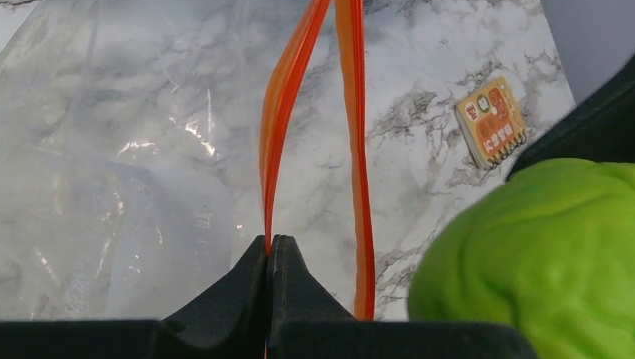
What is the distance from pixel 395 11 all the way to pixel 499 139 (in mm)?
194

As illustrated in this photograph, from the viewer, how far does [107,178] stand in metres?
0.276

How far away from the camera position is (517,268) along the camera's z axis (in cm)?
8.5

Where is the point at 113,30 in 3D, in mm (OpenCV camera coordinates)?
(-140, -102, 291)

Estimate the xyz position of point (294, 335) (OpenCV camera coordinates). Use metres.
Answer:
(-0.002, 0.012, 0.033)

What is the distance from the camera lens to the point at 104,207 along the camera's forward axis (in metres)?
0.273

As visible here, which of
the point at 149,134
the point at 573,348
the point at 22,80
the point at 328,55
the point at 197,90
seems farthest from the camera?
the point at 328,55

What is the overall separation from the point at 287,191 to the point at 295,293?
0.868 feet

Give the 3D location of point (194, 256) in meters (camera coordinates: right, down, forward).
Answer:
(-0.088, 0.055, 0.303)

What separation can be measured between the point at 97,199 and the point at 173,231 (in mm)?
54

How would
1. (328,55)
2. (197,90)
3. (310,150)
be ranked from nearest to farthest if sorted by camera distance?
1. (197,90)
2. (310,150)
3. (328,55)

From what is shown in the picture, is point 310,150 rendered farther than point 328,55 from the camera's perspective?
No

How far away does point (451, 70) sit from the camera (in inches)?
19.68

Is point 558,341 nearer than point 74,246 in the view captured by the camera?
Yes

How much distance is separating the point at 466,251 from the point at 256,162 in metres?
0.264

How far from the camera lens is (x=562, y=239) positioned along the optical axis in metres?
0.085

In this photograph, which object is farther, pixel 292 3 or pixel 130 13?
pixel 292 3

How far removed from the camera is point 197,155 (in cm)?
31.4

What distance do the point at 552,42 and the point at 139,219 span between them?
62.6cm

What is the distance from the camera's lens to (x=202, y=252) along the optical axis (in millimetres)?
307

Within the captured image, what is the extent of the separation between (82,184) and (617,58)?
0.709 meters

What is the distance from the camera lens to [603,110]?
4.87 inches

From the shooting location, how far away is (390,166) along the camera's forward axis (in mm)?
426
